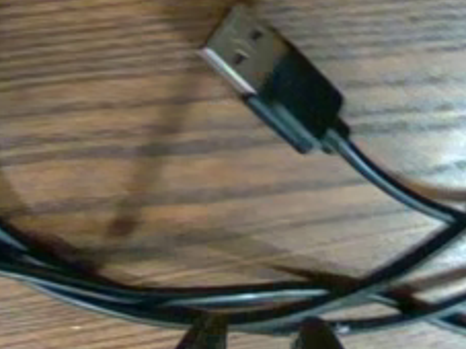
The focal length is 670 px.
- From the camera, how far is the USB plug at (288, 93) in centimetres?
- About 12.7 cm
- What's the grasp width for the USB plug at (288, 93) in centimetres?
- About 1.4 cm
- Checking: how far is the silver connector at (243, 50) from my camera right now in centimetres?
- About 13.0 cm
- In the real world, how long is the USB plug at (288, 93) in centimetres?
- About 3.0 cm
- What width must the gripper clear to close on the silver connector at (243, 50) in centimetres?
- About 1.3 cm
